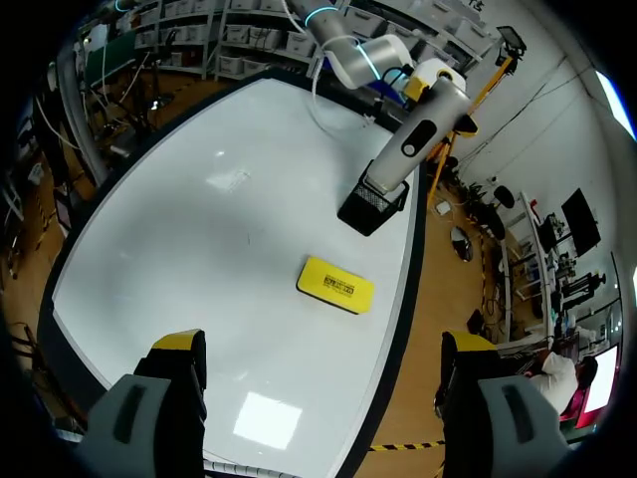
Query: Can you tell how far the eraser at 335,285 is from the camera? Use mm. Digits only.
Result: 291
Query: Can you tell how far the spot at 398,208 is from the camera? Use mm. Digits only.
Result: 301
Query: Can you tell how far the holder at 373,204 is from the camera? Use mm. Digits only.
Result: 323
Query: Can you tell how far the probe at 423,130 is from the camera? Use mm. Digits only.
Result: 190
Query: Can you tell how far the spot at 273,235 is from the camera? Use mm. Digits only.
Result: 318
